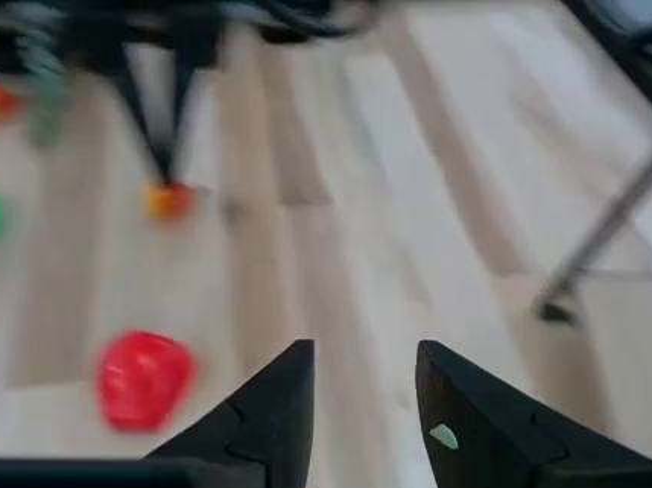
Suppose the red toy fruit at (x=145, y=365) moved straight down the image without any sideways drift. Would it end up in the left half of the frame? yes
If you had to point to where the red toy fruit at (x=145, y=365) isn't, would you point left or right of centre? right
